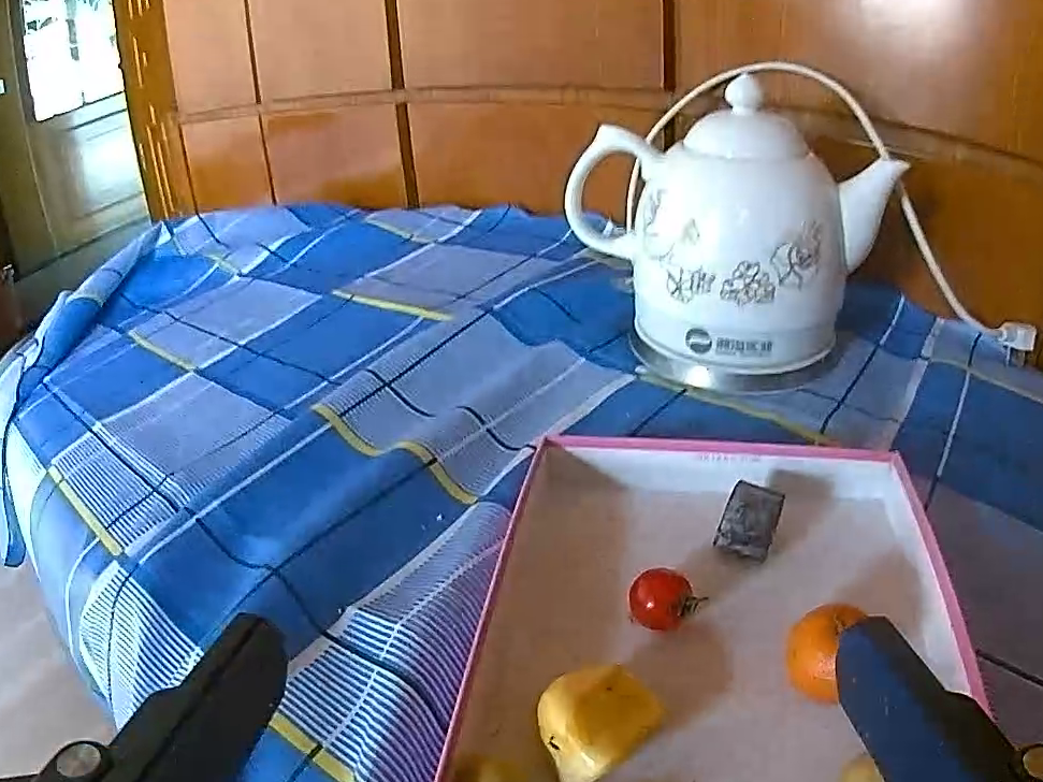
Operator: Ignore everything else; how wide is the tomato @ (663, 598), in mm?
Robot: Maybe 27 millimetres.
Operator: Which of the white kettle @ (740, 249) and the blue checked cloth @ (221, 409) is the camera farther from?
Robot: I think the blue checked cloth.
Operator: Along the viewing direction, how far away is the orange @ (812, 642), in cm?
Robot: Maybe 22.1 centimetres.
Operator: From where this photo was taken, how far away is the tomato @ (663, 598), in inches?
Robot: Approximately 10.1 inches.
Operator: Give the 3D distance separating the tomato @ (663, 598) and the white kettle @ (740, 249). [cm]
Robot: I'd say 22.4 centimetres.
